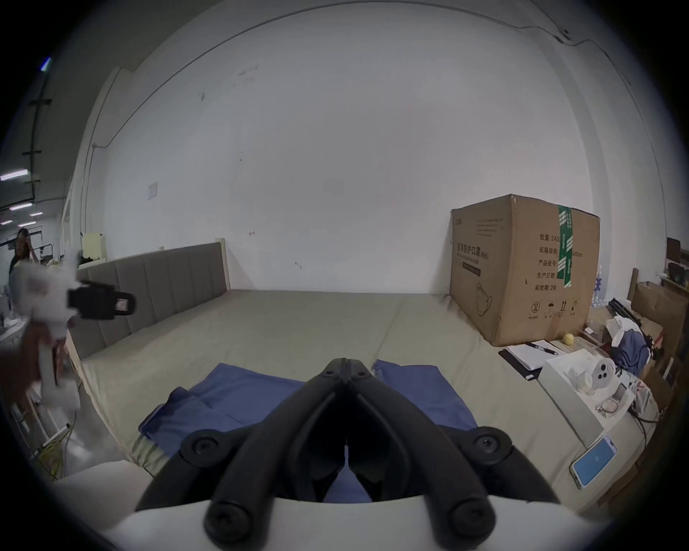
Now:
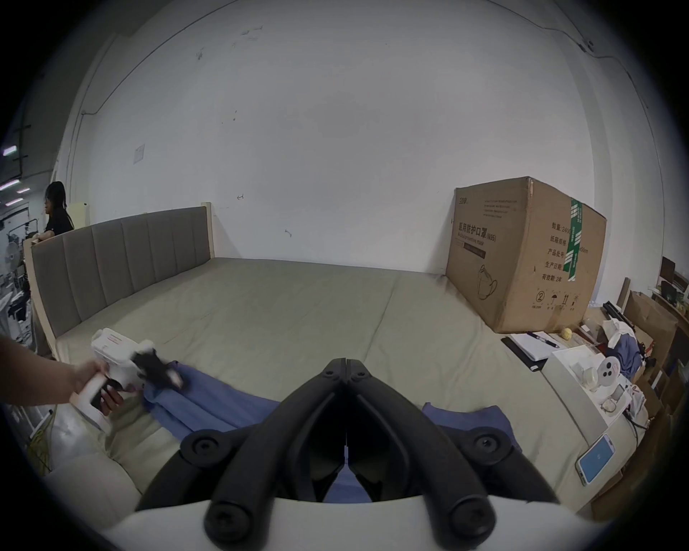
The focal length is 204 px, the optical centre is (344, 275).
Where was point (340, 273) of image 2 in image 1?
[347, 300]
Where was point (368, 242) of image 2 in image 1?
[372, 269]
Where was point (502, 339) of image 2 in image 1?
[499, 352]
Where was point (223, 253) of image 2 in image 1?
[239, 285]
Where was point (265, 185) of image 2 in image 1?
[274, 221]
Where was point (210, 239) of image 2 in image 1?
[225, 271]
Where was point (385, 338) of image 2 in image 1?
[385, 357]
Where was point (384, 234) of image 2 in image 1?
[387, 260]
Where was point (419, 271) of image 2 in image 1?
[423, 292]
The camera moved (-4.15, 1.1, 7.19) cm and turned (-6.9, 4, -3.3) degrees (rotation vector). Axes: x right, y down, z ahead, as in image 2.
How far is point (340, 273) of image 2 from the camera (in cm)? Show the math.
Same point in image 1: (347, 300)
Lens distortion: small
With the camera's turn undone = (347, 300) rotated by (6.9, -4, 3.3) degrees = (332, 275)
Disparity in x = 332 - 340 = -8 px, too small to triangulate
Depth ≈ 101.2 cm
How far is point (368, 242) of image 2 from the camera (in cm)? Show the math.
Same point in image 1: (372, 269)
Lens distortion: small
With the camera's turn undone = (372, 269) rotated by (6.9, -4, 3.3) degrees = (359, 246)
Disparity in x = 359 - 368 = -9 px, too small to triangulate
Depth ≈ 111.2 cm
